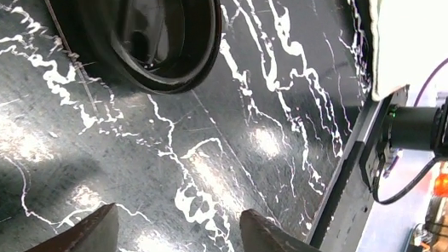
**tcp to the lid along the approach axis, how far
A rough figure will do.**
Around 9 cm.

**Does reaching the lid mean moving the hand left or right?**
Left.

